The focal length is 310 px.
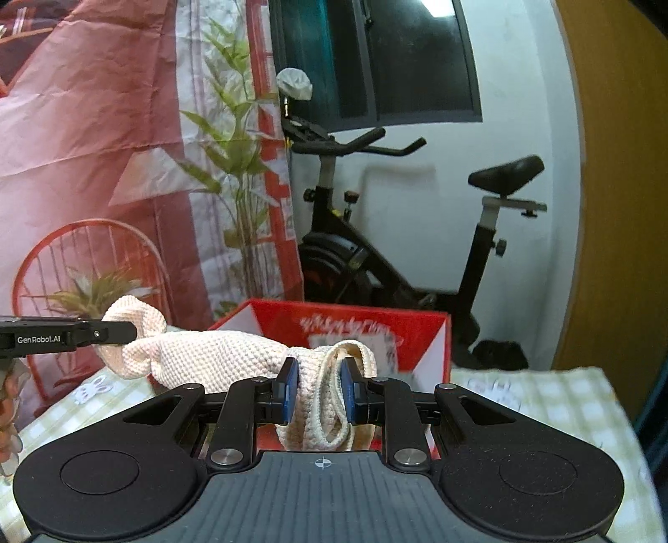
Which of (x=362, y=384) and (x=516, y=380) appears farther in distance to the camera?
(x=516, y=380)

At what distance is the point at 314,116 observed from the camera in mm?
1476

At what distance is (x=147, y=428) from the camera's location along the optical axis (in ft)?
0.200

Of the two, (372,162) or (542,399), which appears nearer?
(542,399)

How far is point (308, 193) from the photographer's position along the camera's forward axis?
114.9cm

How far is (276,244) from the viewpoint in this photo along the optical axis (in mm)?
1041

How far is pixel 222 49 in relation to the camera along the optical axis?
0.699m

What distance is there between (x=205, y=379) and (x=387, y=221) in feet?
4.096

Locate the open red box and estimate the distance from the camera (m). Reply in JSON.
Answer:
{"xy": [422, 330], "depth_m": 0.402}

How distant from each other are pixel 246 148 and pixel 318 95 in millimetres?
869

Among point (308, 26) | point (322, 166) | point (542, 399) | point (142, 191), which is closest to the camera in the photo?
point (542, 399)

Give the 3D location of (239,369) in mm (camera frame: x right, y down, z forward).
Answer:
(-40, 40, 151)

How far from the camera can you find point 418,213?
1.211 meters

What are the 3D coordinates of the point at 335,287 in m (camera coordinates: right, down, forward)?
(0.060, -0.017, 1.199)

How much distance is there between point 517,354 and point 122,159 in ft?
4.817

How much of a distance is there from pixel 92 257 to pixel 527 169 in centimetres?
107.5

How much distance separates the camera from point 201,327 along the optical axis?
84.7cm

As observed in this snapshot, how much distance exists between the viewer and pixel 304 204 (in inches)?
48.52
